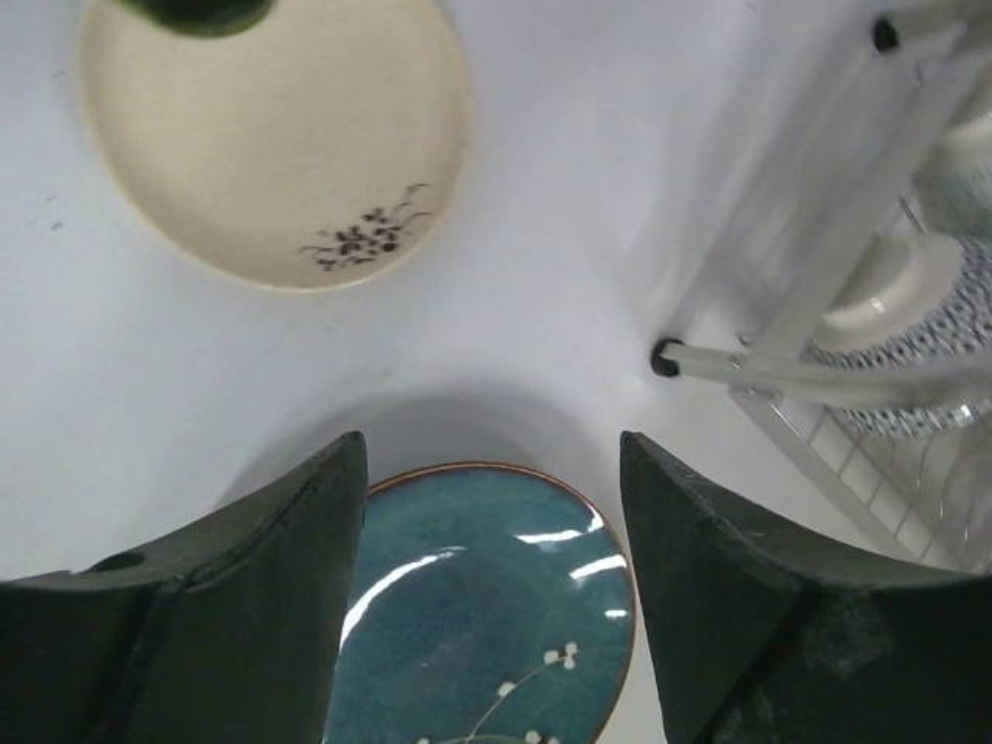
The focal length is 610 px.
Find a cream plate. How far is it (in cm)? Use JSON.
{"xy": [272, 140], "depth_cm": 25.7}
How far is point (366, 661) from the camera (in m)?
0.299
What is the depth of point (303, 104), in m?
0.259
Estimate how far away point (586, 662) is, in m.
0.341
